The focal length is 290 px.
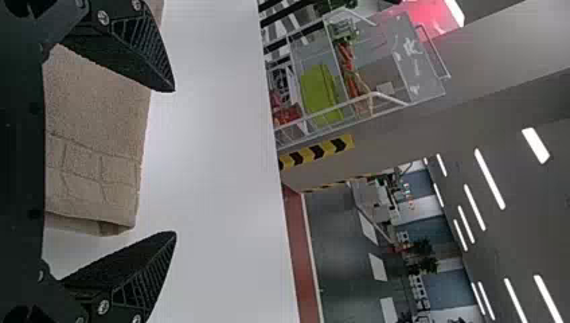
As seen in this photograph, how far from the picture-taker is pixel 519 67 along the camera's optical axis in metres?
1.989

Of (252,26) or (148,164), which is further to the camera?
(252,26)

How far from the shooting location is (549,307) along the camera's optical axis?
4.806 metres

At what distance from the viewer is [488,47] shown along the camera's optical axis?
213.8cm

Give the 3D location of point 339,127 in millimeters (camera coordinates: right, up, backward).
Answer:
(327, 216, -1910)

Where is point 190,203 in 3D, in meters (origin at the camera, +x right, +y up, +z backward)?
(-0.128, -0.056, -0.375)

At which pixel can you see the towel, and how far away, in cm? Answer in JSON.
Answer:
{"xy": [98, 147], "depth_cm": 25.7}

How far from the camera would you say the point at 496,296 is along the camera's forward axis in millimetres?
8697

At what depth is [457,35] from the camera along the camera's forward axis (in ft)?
7.493

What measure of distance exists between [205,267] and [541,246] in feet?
19.030

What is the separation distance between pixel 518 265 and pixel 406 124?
5.655 m

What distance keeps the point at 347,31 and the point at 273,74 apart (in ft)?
2.567

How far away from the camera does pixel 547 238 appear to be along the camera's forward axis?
4096 millimetres

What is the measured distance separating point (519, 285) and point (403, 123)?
6368mm

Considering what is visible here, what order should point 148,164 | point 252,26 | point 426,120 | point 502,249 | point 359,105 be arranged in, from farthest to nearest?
point 502,249, point 426,120, point 359,105, point 252,26, point 148,164

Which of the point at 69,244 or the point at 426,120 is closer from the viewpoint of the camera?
the point at 69,244

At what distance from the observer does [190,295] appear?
328 mm

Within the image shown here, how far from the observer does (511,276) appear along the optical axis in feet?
21.203
